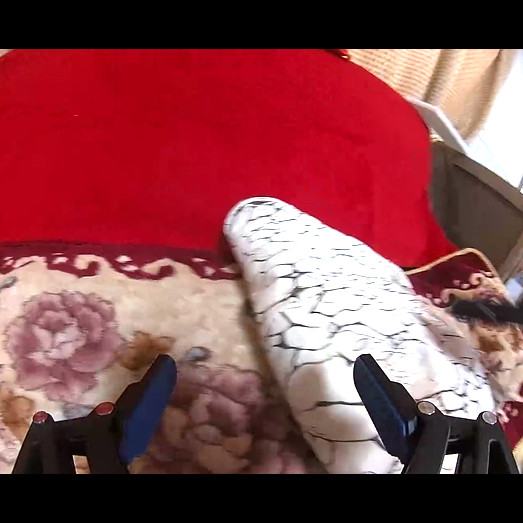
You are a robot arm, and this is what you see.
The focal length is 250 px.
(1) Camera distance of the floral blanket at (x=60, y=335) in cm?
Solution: Approximately 18.3 cm.
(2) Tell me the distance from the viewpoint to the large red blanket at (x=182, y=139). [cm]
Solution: Approximately 38.3 cm.
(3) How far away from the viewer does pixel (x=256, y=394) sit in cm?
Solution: Approximately 19.0 cm.
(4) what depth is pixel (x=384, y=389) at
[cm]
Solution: Approximately 7.7 cm.
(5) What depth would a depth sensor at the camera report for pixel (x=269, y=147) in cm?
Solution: Approximately 43.1 cm.
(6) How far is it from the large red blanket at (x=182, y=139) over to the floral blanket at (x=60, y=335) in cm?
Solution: Approximately 35.3 cm.
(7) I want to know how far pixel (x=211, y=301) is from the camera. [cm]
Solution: Approximately 27.2 cm.
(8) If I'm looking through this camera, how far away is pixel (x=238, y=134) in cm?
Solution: Approximately 41.2 cm.
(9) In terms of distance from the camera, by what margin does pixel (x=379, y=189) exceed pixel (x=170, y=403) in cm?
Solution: Approximately 35.1 cm.
